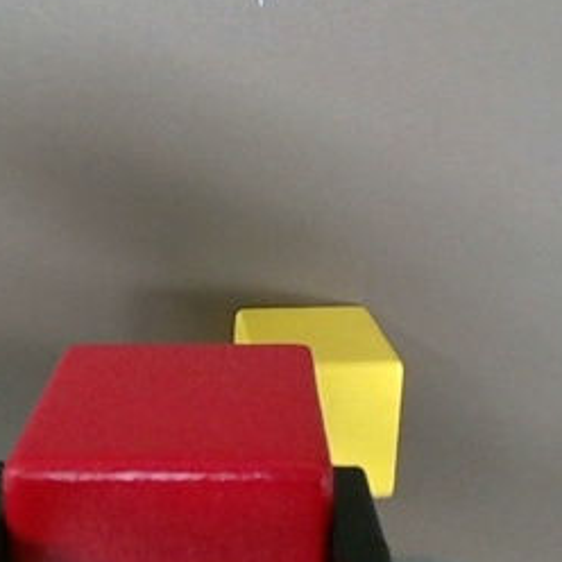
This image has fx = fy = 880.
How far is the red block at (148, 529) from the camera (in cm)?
13.9
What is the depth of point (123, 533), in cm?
13.7
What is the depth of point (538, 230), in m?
0.320
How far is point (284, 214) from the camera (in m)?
0.310
